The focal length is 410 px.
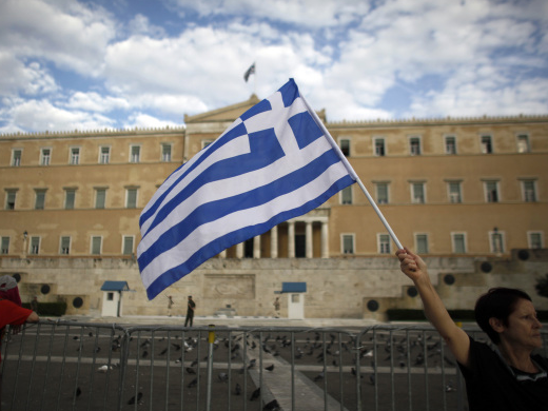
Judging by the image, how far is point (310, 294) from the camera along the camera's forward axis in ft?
75.1

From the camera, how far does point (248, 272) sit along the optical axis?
23.9 meters

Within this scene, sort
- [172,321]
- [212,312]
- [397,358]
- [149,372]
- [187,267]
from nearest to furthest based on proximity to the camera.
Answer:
[187,267] < [149,372] < [397,358] < [172,321] < [212,312]

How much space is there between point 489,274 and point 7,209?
37954mm

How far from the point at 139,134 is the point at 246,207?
36397 mm

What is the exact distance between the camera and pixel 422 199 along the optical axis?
1342 inches

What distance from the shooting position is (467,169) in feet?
112

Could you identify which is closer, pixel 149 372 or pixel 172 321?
pixel 149 372

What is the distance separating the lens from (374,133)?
116 ft

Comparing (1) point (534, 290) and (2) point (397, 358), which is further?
(1) point (534, 290)

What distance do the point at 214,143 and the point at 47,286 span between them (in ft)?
74.6

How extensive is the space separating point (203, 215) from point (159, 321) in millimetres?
17769

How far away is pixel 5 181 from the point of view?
122 feet

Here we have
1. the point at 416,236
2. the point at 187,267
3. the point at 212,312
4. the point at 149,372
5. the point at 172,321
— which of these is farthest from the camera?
the point at 416,236

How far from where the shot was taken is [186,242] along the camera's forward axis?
3352 millimetres

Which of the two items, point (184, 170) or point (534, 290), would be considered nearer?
point (184, 170)

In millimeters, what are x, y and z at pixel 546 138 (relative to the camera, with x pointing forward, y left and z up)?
(34025, -21852, 5371)

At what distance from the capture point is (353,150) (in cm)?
3517

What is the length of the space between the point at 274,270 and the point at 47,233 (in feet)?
75.7

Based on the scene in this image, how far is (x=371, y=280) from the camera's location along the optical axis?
23.0 meters

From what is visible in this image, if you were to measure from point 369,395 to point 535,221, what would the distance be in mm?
32733

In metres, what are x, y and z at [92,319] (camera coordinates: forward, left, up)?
(19.79, 8.83, -5.55)

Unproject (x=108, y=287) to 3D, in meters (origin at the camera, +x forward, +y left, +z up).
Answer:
(21.76, 8.85, -4.35)
